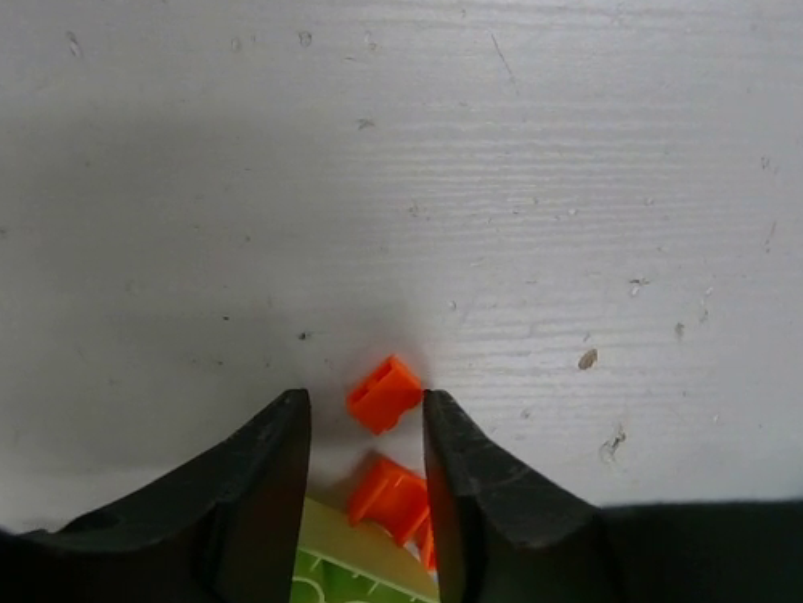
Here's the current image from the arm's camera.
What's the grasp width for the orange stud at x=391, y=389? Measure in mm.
approx. 17 millimetres
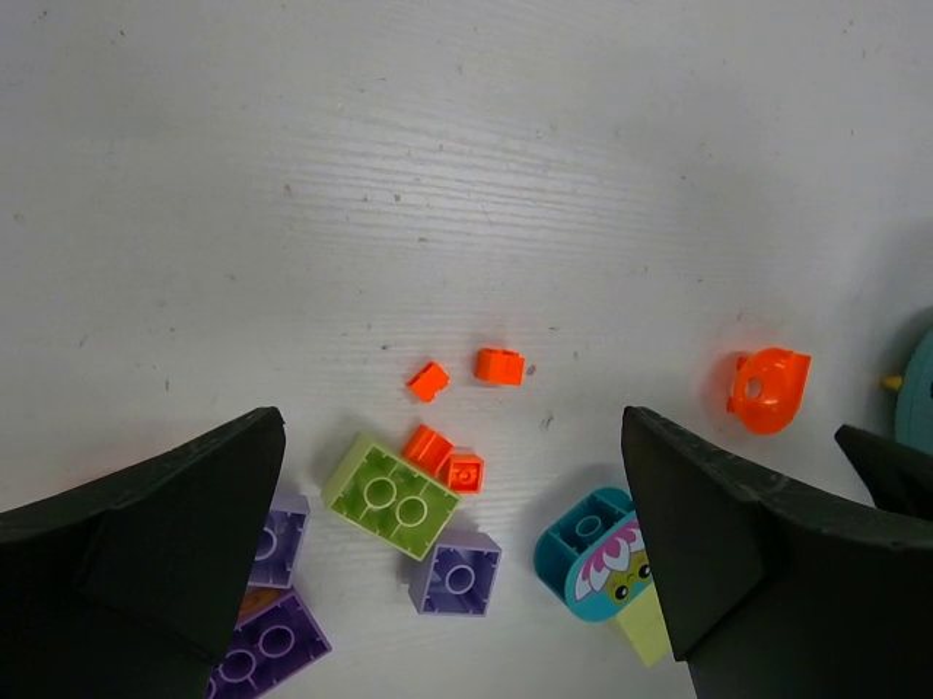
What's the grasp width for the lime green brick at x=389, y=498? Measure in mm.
approx. 31 millimetres
